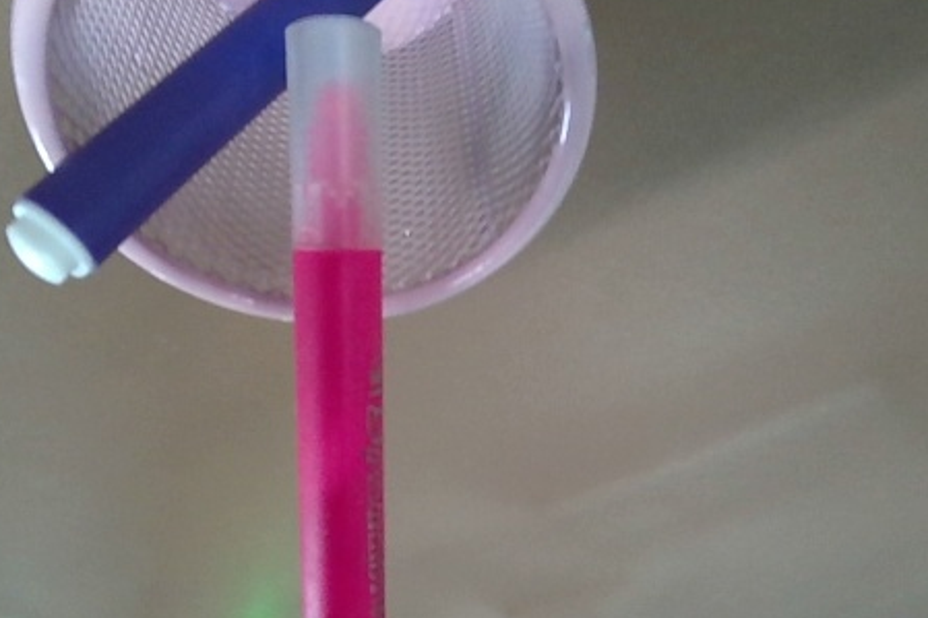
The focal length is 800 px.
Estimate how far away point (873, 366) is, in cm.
33.1
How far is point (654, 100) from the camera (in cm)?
23.1
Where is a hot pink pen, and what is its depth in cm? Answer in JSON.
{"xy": [331, 48], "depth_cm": 11.4}
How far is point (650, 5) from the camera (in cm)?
20.9
